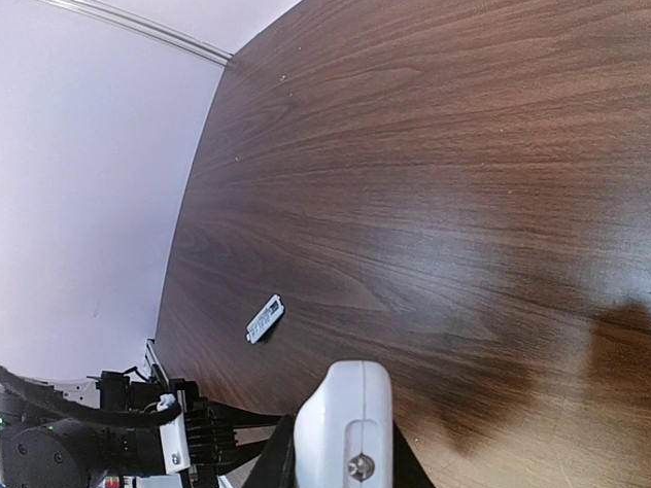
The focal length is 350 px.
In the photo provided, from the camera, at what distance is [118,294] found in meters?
0.701

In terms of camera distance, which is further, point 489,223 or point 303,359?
point 303,359

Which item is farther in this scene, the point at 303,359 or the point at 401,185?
the point at 303,359

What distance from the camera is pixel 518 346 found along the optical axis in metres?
0.158

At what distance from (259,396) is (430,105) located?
31.4 cm

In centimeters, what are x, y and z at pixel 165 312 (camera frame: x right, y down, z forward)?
(-33.2, 14.2, 66.5)

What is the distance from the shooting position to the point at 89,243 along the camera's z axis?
0.651 metres

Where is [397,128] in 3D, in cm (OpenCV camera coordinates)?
(5.6, -9.1, 26.1)

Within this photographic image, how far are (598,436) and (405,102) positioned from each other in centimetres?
25.9

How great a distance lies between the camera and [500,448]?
14.9 cm

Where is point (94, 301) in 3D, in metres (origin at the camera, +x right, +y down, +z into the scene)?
(-0.524, 0.129, 0.666)

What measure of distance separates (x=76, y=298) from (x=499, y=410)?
0.812 m

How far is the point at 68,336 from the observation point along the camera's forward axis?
63.2 centimetres

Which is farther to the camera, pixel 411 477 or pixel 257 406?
pixel 257 406

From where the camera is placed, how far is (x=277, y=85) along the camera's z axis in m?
0.462

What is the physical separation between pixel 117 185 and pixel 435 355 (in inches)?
29.16

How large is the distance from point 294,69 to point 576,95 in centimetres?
36.9

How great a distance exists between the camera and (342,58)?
34.6 cm

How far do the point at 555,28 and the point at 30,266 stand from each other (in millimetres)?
909

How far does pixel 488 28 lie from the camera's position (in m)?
0.204

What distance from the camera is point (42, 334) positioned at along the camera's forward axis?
593mm

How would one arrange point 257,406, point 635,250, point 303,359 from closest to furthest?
point 635,250 < point 303,359 < point 257,406

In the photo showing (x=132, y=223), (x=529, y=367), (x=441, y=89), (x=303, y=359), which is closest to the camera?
(x=529, y=367)
